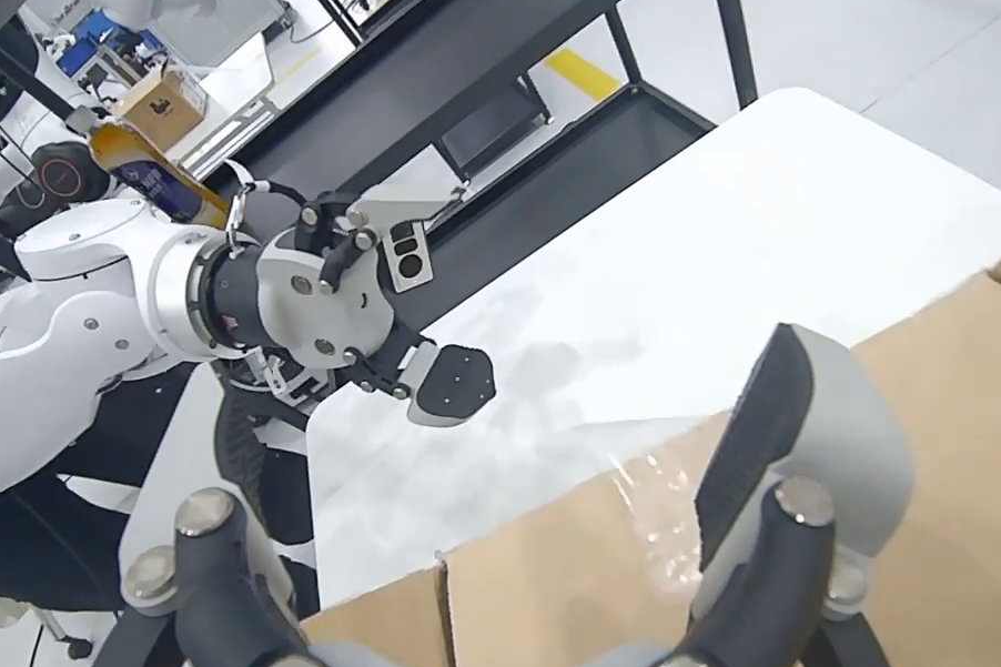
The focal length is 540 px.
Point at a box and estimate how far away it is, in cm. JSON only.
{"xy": [162, 102], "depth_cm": 125.7}
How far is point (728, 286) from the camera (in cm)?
40.9
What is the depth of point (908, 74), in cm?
113.1
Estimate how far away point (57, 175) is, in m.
0.953
